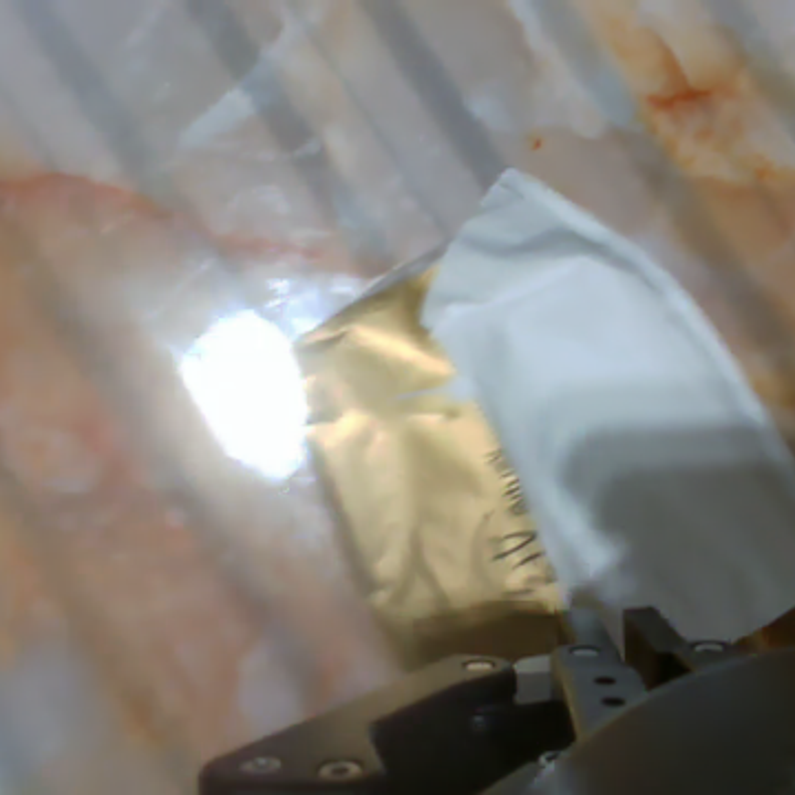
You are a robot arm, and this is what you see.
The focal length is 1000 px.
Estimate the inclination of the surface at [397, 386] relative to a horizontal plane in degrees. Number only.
4
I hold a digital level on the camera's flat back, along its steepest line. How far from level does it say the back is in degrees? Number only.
2
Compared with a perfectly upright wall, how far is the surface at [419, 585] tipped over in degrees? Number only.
73
